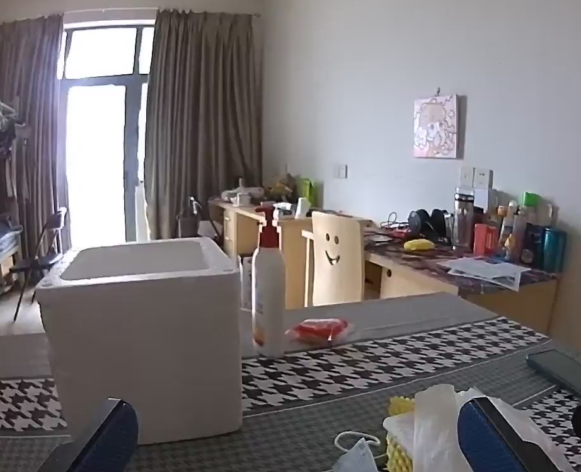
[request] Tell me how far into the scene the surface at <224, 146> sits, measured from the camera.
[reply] 3.86 m
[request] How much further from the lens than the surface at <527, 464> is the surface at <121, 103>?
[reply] 3.49 m
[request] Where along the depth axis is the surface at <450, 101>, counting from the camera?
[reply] 1.57 m
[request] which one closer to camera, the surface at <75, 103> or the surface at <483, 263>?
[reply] the surface at <483, 263>
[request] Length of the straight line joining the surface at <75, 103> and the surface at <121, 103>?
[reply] 0.50 m
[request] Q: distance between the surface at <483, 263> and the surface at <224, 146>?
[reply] 3.17 m
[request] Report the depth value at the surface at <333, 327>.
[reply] 0.55 m
